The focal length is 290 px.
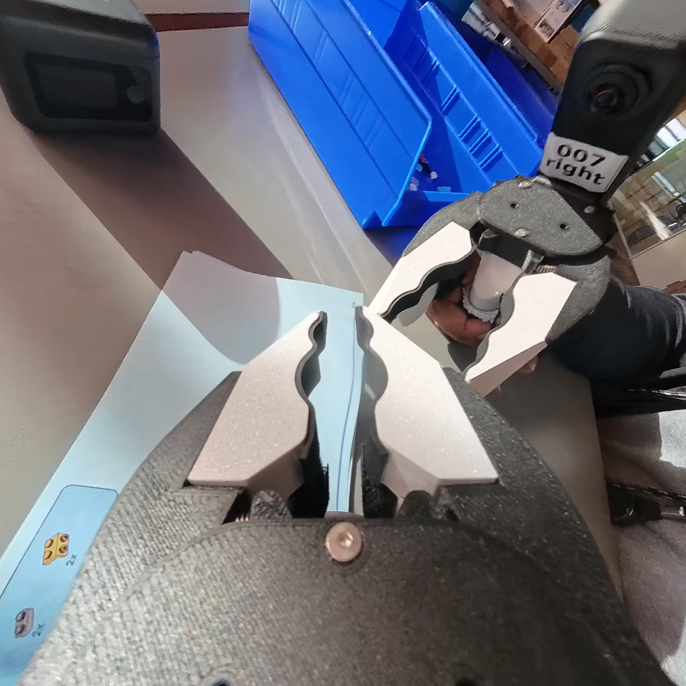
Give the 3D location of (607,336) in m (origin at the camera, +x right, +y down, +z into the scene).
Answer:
(0.279, -0.006, 0.308)

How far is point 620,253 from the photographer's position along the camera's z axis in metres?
4.000

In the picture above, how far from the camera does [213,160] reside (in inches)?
8.83

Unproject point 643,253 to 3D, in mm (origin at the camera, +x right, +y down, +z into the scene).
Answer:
(4028, -1198, 3928)

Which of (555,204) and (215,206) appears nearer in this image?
(555,204)

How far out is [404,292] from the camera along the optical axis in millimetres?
168

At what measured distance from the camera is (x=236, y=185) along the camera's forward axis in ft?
0.740

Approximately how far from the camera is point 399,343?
107 millimetres

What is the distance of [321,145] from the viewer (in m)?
0.283

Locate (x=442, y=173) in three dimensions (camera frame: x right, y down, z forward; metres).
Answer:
(0.132, -0.224, 0.389)

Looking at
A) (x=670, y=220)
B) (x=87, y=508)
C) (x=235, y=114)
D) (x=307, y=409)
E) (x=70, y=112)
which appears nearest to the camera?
(x=307, y=409)

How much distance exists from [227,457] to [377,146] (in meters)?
0.248

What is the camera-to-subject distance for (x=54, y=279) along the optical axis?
14.2cm

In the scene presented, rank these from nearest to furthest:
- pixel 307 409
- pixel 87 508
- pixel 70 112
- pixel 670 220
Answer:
1. pixel 307 409
2. pixel 87 508
3. pixel 70 112
4. pixel 670 220

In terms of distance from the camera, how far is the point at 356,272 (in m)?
0.248

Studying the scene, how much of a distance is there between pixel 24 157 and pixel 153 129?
0.075m

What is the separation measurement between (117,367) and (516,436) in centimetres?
16.4

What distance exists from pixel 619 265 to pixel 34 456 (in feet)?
17.141

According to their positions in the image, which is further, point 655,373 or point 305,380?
point 655,373

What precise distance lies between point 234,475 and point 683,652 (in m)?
0.344

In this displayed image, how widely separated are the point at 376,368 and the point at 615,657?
0.075 m

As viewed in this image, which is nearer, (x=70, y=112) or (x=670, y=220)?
(x=70, y=112)

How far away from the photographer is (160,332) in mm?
154
